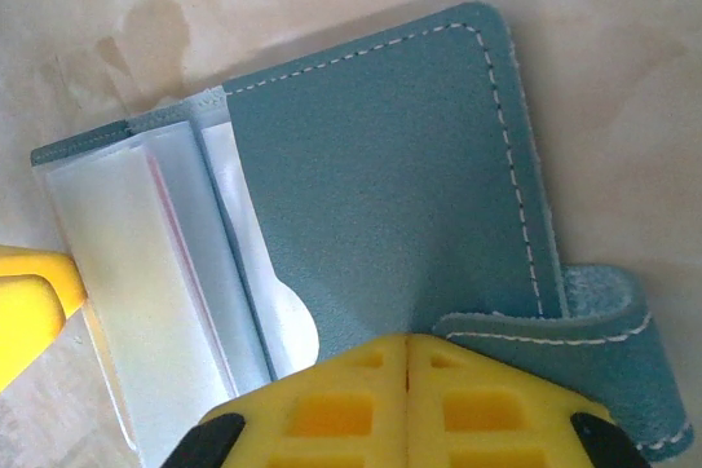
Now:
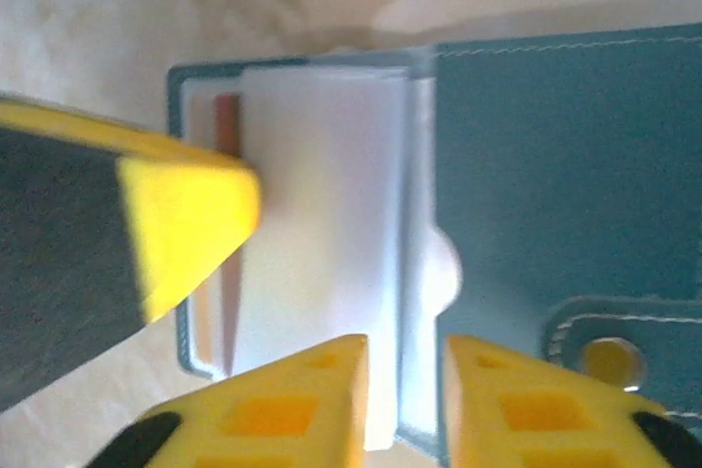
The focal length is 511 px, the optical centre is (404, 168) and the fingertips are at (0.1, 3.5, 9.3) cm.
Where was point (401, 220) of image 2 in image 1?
[239, 281]
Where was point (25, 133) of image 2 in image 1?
out of view
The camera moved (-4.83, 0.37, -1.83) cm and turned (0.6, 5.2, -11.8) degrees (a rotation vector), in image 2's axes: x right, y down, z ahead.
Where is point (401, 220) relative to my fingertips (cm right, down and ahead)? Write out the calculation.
Same point in image 1: (239, 281)
Lens distortion: small
Without the rotation = (239, 281) rotated by (-0.6, -5.2, 11.8) degrees = (165, 248)
Shift in x = 165 − 401 = -236 px
Pixels from centre = 165 − 404 = -239 px
Depth = (focal length × move right − pixels from centre × move ahead) ÷ shift = (511 × (-4.83) − (-239) × (-1.83)) ÷ (-236) = (-2468.13 − 437.37) ÷ (-236) = -2905.5 ÷ (-236) = 12.3 cm
Right of the camera = (x − centre x) × depth ÷ focal length = (401 − 404) × 12.3 ÷ 511 = -0.1 cm
Down from the camera = (y − centre y) × depth ÷ focal length = (220 − 168) × 12.3 ÷ 511 = 1.3 cm
From the fingertips = (right, down, depth) − fingertips = (-0.1, 1.3, 12.3) − (0.1, 3.5, 9.3) = (-0.2, -2.2, 3.0) cm
If I closed now, would that point be between the fingertips? no
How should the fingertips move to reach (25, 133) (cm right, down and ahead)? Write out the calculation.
Same point in image 1: out of view, so can't triangulate
Depth by eye ≈ 8.8 cm
Right of the camera = (x − centre x) × depth ÷ focal length = (25 − 404) × 8.8 ÷ 511 = -6.5 cm
Down from the camera = (y − centre y) × depth ÷ focal length = (133 − 168) × 8.8 ÷ 511 = -0.6 cm
From the fingertips = (right, down, depth) − fingertips = (-6.5, -0.6, 8.8) − (0.1, 3.5, 9.3) = (-6.6, -4.1, -0.5) cm
If I closed now, would that point be between the fingertips? no
